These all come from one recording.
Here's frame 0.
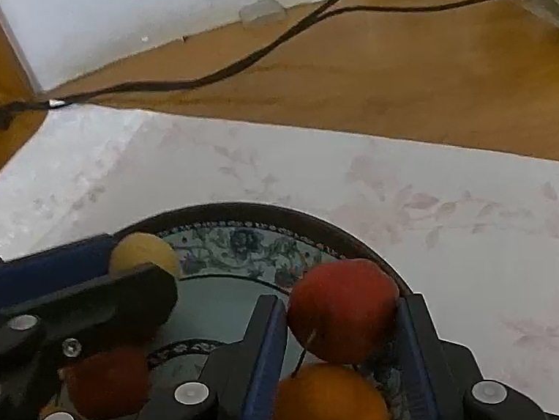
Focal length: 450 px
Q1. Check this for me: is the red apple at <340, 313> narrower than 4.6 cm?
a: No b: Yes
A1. b

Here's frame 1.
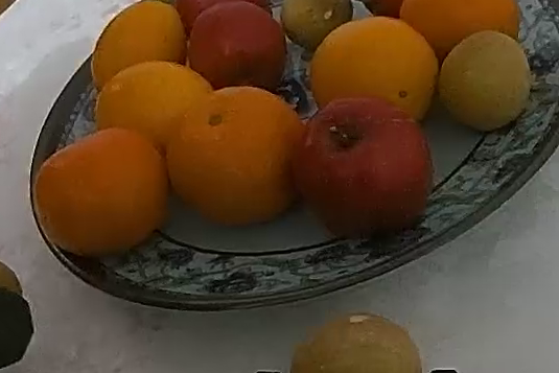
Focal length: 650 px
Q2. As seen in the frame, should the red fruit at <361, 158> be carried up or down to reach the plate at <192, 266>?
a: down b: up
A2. a

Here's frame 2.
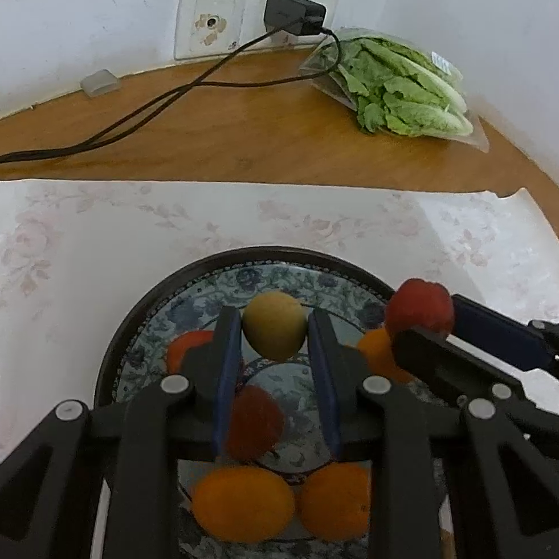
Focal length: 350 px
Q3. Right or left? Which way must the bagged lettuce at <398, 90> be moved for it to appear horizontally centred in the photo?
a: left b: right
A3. a

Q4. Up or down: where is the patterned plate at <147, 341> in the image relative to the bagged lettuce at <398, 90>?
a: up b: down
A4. b

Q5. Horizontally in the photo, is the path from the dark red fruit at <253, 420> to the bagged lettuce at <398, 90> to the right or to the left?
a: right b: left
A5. a

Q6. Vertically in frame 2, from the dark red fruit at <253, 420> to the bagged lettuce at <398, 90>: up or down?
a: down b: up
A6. b

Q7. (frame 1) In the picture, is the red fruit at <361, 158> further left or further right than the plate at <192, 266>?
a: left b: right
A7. b

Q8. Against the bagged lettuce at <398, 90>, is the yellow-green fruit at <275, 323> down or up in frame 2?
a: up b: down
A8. b

